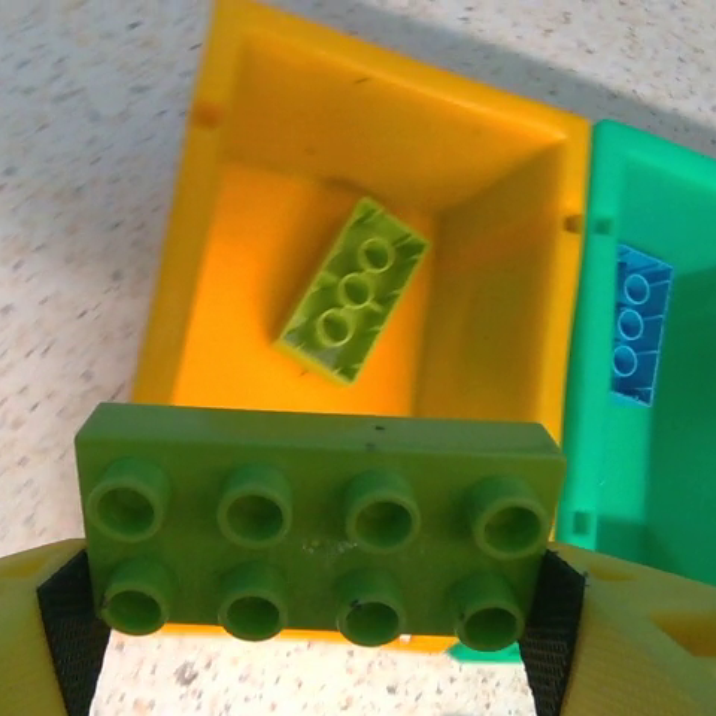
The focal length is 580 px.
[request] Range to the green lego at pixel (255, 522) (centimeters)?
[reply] 8.0 cm
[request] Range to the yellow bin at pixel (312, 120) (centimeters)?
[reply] 18.8 cm
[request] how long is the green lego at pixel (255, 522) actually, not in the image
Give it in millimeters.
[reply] 62 mm
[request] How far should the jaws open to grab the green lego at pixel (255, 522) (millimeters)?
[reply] 32 mm
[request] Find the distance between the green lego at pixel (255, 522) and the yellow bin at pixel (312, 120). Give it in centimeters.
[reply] 14.7 cm
